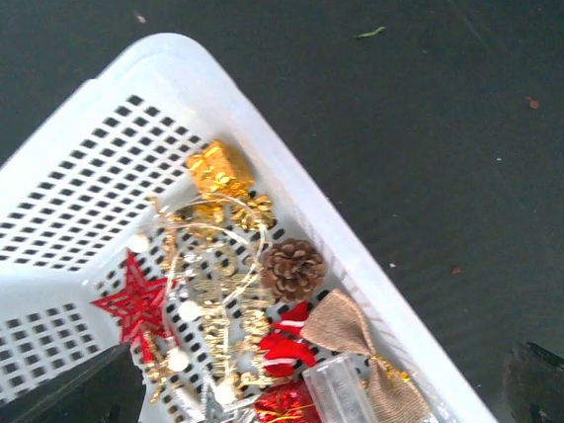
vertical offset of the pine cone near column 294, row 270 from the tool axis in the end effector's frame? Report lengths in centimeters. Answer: 6.7 cm down
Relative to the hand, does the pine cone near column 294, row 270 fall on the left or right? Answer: Left
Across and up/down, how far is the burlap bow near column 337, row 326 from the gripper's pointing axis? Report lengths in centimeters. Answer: 1.2 cm to the right / 10.7 cm down
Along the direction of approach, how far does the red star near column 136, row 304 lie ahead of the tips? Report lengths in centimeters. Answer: About 18.2 cm
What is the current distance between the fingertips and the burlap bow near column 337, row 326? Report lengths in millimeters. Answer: About 178 mm
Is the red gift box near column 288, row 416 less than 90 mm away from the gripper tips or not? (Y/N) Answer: N
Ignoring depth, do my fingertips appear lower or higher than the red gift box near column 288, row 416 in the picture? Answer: Higher
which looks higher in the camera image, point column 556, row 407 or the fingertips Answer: The fingertips
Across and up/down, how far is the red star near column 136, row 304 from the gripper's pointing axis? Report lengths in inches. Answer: 5.9 in to the left / 4.8 in down
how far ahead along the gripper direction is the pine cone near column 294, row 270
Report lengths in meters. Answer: About 0.150 m
